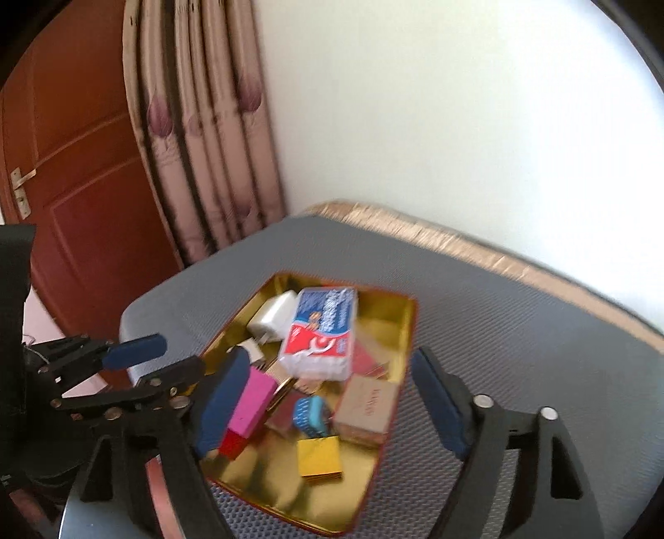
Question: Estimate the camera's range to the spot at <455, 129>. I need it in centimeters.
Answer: 35.7

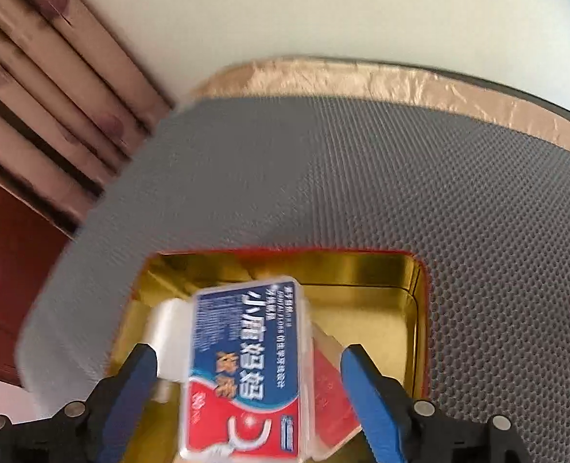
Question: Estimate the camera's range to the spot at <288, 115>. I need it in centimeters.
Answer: 38.6

